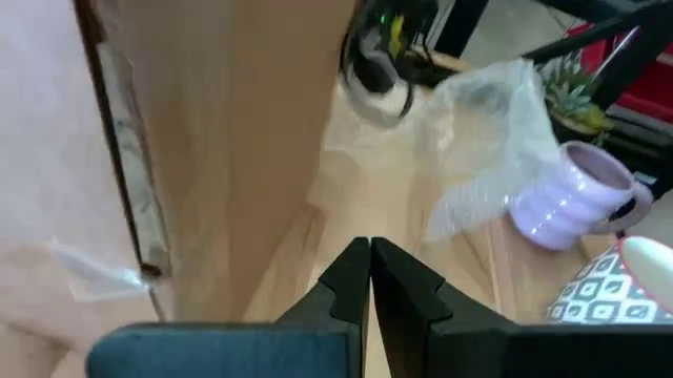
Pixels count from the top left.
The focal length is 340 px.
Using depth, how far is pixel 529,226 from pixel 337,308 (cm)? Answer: 40.4
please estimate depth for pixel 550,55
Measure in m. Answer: 0.569
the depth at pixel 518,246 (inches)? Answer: 16.0
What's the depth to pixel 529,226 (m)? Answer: 0.397
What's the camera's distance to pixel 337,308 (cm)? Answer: 6.2
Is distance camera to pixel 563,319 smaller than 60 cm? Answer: Yes
